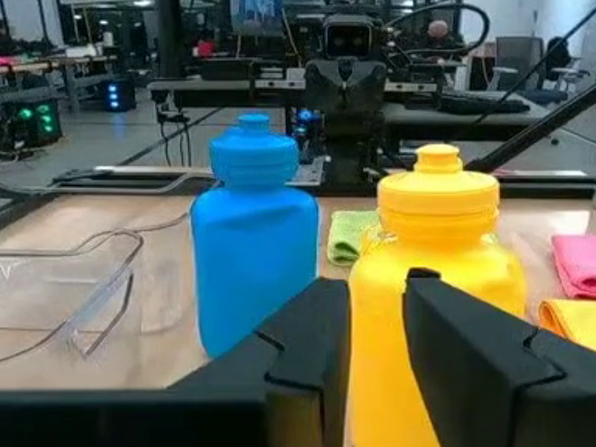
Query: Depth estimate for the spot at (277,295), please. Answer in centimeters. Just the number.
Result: 31.8
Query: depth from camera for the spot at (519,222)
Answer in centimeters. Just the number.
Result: 59.5
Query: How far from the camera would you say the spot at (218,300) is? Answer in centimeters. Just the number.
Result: 31.7
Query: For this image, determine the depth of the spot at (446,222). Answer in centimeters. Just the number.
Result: 20.7
